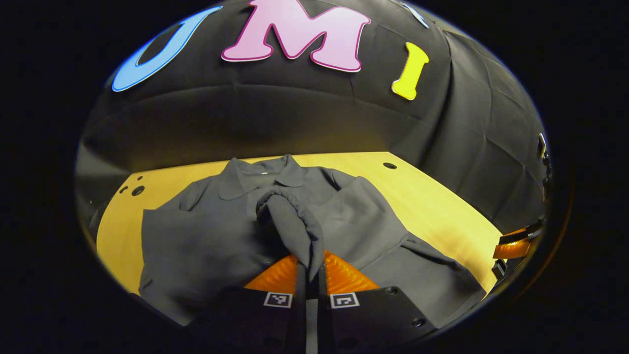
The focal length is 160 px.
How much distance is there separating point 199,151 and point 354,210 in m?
0.45

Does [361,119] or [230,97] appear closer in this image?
[230,97]

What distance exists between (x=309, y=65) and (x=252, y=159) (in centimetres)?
34.8

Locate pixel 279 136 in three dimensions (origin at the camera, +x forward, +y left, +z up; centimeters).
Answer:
(44.4, 10.1, 13.3)

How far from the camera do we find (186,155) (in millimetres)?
366

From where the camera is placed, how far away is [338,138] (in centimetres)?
52.0

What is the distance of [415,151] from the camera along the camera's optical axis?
25.46 inches

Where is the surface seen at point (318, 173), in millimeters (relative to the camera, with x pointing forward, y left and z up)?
(395, -10, 11)

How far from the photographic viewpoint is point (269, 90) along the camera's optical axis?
1.055 ft

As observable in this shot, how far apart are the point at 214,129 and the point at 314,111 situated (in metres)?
0.28

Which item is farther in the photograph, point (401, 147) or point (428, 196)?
point (401, 147)

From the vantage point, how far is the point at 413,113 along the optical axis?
20.14 inches

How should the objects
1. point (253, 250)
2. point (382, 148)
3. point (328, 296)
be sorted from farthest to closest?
point (382, 148) > point (253, 250) > point (328, 296)

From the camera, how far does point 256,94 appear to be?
319mm

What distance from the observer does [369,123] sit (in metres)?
0.50

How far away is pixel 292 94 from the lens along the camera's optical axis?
352 millimetres

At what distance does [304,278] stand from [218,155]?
46.5cm

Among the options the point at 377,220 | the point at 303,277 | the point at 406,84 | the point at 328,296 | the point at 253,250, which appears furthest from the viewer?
the point at 406,84

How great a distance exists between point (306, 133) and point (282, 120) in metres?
0.09

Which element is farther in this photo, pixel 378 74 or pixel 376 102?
pixel 376 102

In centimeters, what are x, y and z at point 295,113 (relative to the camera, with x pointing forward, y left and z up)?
(39.8, 5.0, 19.3)

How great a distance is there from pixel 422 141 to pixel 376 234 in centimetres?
65.0

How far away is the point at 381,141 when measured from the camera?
595 mm
